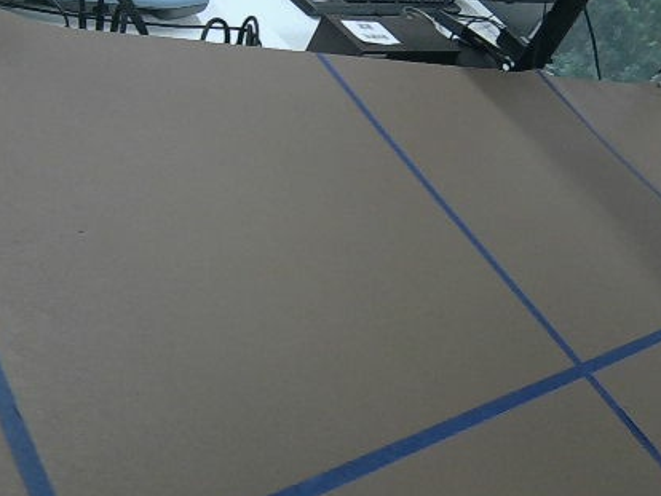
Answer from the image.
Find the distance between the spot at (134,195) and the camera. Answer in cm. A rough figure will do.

roughly 48 cm

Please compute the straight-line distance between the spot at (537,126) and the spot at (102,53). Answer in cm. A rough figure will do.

roughly 52 cm

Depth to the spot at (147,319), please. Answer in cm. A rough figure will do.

roughly 41 cm

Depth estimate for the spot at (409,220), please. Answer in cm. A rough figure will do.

roughly 60 cm

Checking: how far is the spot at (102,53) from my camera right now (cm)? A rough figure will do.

roughly 57 cm

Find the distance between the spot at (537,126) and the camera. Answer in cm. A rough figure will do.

roughly 88 cm

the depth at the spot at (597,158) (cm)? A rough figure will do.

roughly 89 cm

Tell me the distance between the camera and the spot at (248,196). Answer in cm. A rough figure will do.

roughly 53 cm

